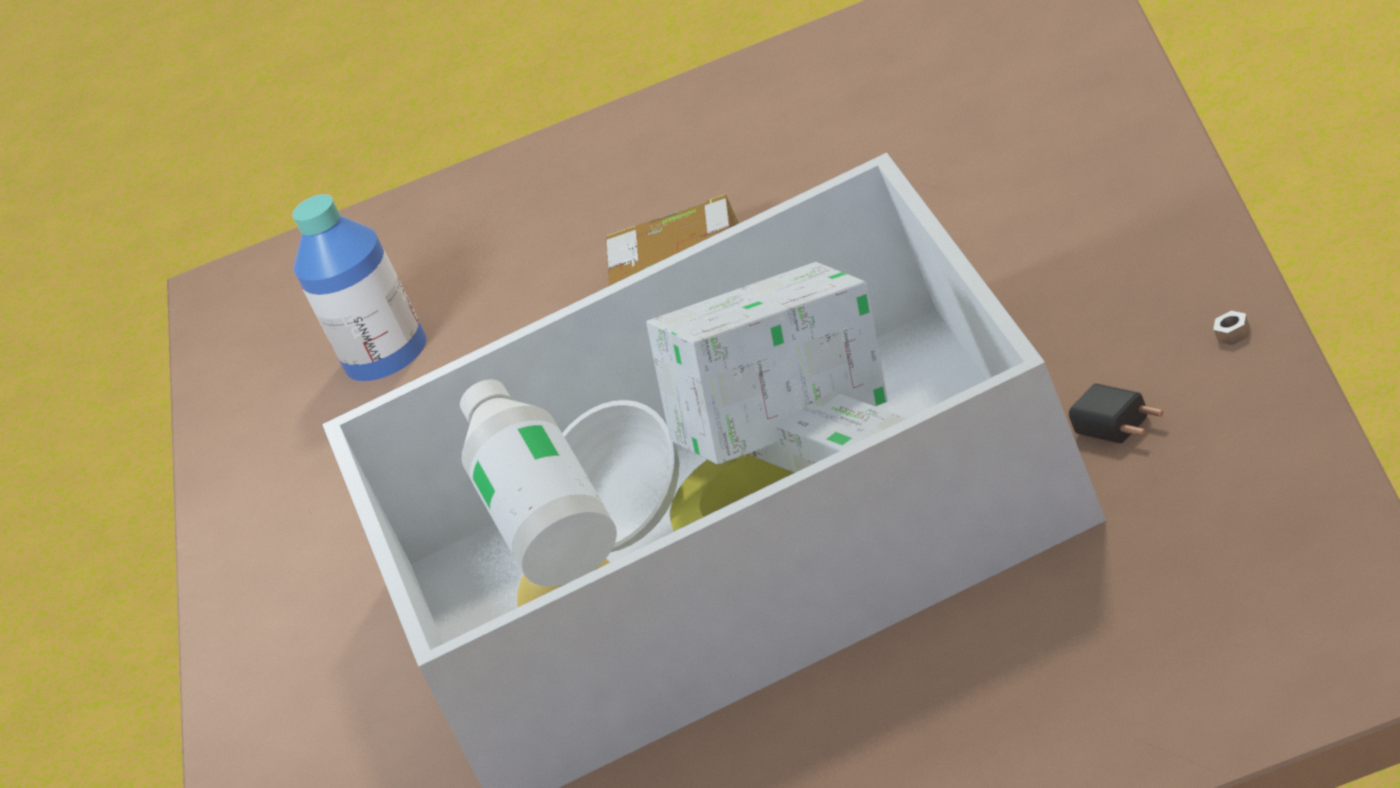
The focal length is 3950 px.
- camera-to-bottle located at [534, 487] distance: 2.35 metres
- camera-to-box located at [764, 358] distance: 2.37 metres
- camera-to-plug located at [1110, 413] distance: 2.39 metres
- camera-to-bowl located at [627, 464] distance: 2.48 metres
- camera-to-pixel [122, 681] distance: 3.97 metres
